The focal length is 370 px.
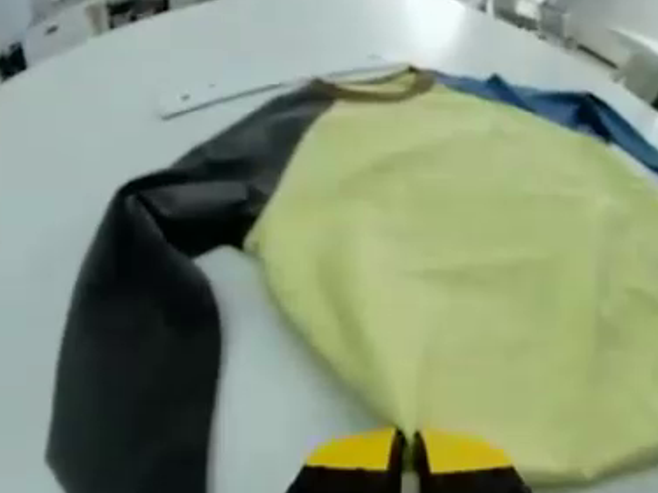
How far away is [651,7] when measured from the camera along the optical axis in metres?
2.409

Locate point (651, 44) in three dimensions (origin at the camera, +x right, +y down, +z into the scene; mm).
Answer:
(1859, -1332, 1376)

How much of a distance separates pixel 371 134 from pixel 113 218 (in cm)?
20.1

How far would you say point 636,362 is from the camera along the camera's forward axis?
152 millimetres

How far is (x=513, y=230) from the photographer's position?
0.221 m

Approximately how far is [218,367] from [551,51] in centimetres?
75.9

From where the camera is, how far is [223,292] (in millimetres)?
194

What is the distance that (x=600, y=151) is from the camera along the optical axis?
11.69 inches

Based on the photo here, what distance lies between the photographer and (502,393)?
15.0 cm

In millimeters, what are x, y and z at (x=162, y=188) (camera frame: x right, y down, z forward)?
(-105, -36, 213)

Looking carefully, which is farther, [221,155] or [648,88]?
[648,88]

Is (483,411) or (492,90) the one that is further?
(492,90)

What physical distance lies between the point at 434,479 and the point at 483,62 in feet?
1.715

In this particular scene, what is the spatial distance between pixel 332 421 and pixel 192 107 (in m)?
0.309

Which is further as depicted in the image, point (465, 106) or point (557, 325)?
point (465, 106)

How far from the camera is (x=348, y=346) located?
16.3 centimetres

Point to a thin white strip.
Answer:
(234, 92)

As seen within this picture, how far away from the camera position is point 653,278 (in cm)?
19.3
